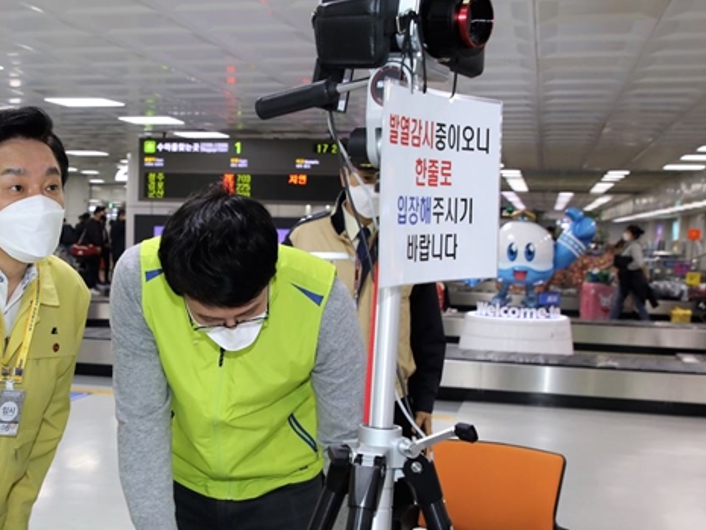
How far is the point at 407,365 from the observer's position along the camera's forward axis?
332cm

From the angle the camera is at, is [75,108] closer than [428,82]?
No

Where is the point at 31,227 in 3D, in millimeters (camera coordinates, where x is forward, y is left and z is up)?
(1827, 704, 83)

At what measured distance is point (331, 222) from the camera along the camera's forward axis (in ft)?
11.0

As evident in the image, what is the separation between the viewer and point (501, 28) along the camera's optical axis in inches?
248

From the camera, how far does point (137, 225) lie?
11.9 m

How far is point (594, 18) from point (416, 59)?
5.19 m

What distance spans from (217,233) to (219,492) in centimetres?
65

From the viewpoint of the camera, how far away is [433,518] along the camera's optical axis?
1.26 m

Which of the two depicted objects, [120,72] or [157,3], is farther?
[120,72]

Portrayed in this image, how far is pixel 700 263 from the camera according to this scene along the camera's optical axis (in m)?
33.2

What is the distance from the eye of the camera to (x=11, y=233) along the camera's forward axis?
5.95 feet

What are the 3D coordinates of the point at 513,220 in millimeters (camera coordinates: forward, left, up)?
(10453, -1946, 530)

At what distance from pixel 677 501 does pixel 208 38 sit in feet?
15.8

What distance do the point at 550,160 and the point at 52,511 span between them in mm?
13871

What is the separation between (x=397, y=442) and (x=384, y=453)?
0.02 meters

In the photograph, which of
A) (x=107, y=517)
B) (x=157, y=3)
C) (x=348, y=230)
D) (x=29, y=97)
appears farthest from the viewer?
(x=29, y=97)

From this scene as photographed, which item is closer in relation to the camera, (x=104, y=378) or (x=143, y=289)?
(x=143, y=289)

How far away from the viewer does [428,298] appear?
11.2 feet

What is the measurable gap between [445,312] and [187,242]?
1251cm

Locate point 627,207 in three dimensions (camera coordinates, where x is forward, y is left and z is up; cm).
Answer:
(3719, -1174, 245)

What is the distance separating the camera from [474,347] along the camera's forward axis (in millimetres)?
9499

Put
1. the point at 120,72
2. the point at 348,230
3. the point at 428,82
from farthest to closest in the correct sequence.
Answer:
1. the point at 120,72
2. the point at 348,230
3. the point at 428,82
